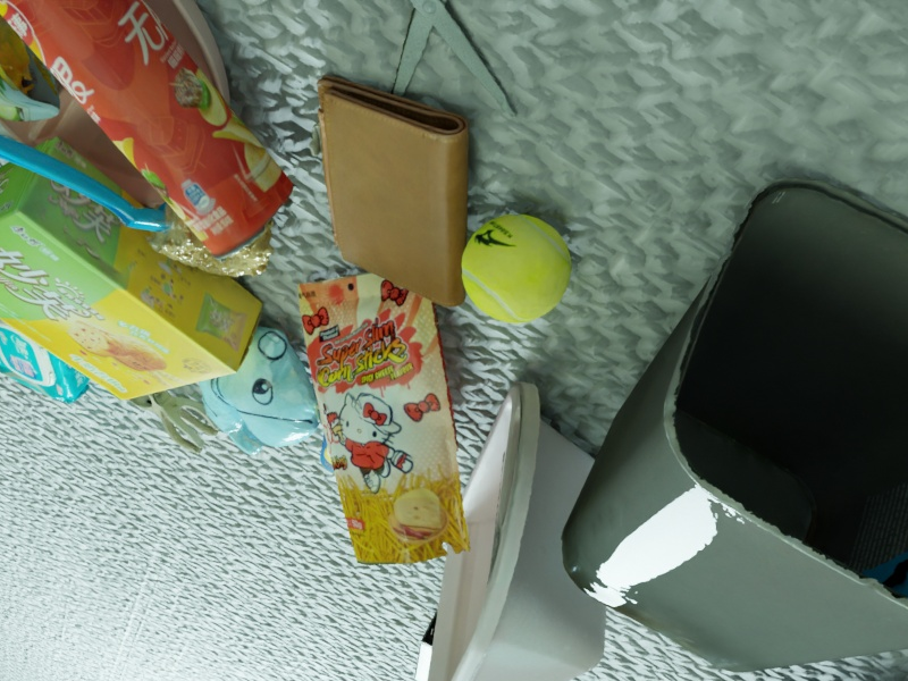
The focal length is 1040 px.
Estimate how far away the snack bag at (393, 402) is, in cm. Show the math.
Opposite edges: (360, 274), (413, 562)
Actual span ≈ 21.1 cm
Span in pixels = √((413 − 360)² + (562 − 274)²) = 293 px
Depth = focal length × actual span / span in pixels = 1040 × 21.1 / 293 = 74.9 cm
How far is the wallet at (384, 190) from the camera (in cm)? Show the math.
Opposite edges: (325, 75), (460, 303)
Actual span ≈ 16.4 cm
Span in pixels = √((460 − 325)² + (303 − 75)²) = 265 px
Depth = focal length × actual span / span in pixels = 1040 × 16.4 / 265 = 64.4 cm
